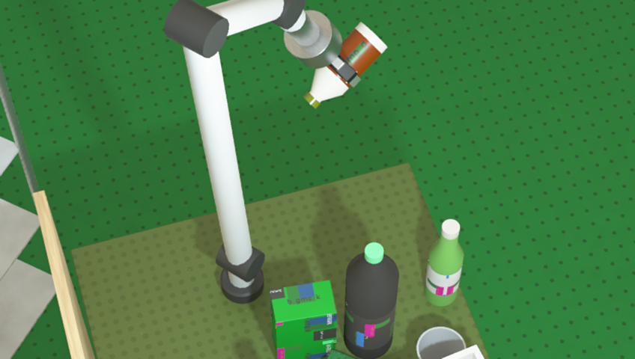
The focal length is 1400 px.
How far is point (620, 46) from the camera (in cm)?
375.5
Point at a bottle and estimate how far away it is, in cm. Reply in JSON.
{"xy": [370, 303], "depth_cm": 231.1}
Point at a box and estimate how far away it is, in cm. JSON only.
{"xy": [303, 321], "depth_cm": 235.9}
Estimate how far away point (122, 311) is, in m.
2.541
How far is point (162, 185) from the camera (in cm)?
351.2
